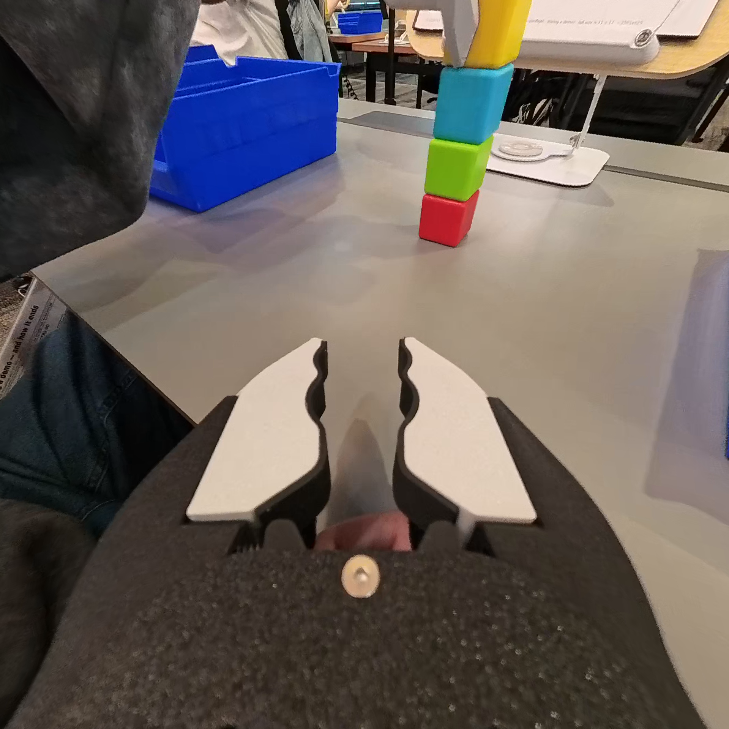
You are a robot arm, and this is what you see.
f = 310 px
Point [172, 288] is how far from the camera, in centimetres?
=> 26.5 centimetres
Point [349, 473] is how far from the camera, in centimetres?
=> 15.9 centimetres
Point [568, 501] is how far from the camera, in centimetres?
=> 6.5 centimetres
Point [382, 725] is how far from the camera, in centimetres?
=> 3.6 centimetres
Point [670, 614] is how far from the camera, in centimetres?
=> 12.0 centimetres
Point [472, 163] is how far from the camera, in centimetres?
=> 24.5 centimetres
distance from camera to point [75, 655], in centimetres?
=> 4.4 centimetres
